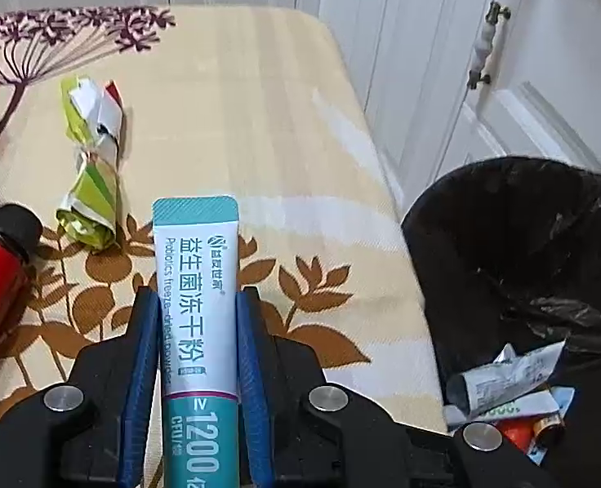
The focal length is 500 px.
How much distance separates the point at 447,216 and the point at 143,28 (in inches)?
9.16

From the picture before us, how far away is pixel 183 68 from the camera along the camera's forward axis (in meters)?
0.248

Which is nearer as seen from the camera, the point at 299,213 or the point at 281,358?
the point at 281,358

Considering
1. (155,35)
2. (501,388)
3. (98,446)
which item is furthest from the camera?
(501,388)

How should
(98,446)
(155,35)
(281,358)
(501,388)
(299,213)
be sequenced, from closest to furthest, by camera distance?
(98,446), (281,358), (299,213), (155,35), (501,388)

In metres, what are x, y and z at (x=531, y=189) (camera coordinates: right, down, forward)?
(0.180, -0.036, 0.360)

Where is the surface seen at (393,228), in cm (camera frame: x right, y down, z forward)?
(3.6, -0.5, 19.1)

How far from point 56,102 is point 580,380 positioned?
0.411 meters

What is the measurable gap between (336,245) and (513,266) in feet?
0.891

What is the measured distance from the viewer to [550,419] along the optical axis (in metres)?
0.326

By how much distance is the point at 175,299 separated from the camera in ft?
0.380

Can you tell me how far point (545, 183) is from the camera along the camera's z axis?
1.172 ft

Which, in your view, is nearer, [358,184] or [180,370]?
[180,370]

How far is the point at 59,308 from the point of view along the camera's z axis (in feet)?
0.498

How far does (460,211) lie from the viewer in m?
0.343

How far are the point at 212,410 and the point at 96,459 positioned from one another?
0.039 meters

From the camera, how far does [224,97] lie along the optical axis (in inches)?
9.21

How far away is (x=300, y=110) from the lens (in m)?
0.232

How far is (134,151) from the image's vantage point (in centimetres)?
20.3

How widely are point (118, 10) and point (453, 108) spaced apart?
0.505m

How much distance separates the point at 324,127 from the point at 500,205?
19.8 centimetres

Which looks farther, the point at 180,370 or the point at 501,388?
the point at 501,388

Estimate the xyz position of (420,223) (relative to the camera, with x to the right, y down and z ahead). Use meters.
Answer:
(0.075, -0.012, 0.308)
